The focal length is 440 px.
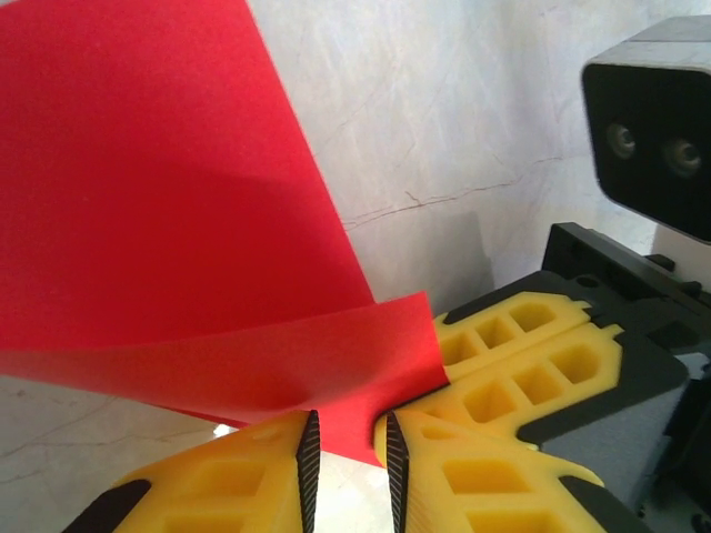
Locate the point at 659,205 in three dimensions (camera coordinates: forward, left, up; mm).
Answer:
(110, -79, 16)

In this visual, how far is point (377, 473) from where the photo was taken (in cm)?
13.8

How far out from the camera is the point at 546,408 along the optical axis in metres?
0.10

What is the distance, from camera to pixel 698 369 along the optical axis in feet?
0.32

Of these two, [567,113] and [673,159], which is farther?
[567,113]

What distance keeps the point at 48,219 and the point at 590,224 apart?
237 mm

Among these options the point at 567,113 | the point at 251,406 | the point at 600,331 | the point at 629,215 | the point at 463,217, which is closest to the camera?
the point at 251,406

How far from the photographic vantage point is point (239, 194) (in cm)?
8.4

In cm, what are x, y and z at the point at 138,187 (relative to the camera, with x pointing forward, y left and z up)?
(7.2, 3.5, 1.4)

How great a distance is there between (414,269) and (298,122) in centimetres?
5.9

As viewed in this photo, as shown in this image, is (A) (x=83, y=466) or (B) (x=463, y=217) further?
(B) (x=463, y=217)

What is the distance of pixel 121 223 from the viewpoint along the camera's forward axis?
0.233 feet

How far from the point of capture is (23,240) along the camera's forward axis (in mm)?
63

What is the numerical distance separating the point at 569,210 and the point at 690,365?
0.12 meters

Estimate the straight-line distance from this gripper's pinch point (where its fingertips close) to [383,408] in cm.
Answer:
2.0

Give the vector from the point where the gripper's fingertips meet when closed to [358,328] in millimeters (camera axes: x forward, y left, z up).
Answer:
(-2, -1, 23)

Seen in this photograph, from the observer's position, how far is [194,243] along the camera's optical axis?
79 mm

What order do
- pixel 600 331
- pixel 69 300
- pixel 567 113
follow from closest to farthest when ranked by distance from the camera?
1. pixel 69 300
2. pixel 600 331
3. pixel 567 113

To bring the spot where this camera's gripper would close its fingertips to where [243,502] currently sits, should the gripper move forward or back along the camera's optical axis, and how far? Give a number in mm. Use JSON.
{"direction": "back", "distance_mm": 35}

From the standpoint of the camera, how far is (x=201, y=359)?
77mm

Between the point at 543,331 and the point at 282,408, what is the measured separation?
0.07 metres

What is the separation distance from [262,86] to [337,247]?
0.04 m

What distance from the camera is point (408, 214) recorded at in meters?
0.12

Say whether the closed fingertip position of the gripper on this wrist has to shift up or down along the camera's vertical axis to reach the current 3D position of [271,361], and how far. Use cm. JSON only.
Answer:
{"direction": "up", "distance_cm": 1.7}

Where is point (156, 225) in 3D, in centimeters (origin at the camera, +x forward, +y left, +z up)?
(7.5, 3.3, 0.7)

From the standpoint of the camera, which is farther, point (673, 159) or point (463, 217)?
point (463, 217)
